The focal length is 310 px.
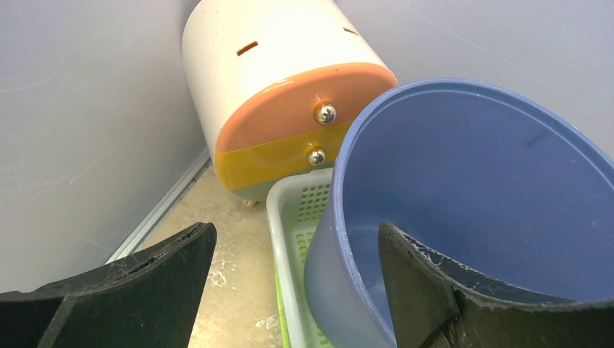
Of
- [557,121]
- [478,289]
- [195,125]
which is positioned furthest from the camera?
[195,125]

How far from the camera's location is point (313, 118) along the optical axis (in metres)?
0.321

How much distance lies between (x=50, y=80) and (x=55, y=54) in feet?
0.074

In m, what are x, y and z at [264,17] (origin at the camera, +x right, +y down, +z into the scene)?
(-0.047, -0.160, 0.311)

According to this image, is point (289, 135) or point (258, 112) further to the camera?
point (289, 135)

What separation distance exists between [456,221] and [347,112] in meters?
0.179

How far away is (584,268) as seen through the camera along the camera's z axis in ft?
0.826

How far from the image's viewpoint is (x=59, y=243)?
0.343 meters

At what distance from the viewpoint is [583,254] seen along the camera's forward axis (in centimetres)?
25.6

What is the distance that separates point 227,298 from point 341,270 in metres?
0.282

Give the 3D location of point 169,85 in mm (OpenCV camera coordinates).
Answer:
(-180, -117, 393)

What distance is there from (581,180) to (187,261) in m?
0.309

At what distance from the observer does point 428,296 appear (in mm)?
86

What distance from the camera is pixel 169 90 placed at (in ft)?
1.308

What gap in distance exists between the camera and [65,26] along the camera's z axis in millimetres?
255

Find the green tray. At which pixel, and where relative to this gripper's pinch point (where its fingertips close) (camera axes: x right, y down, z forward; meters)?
(292,210), offset (-0.017, 0.020, 0.263)

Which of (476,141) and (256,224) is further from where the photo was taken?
(256,224)

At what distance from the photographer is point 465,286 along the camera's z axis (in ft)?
0.247
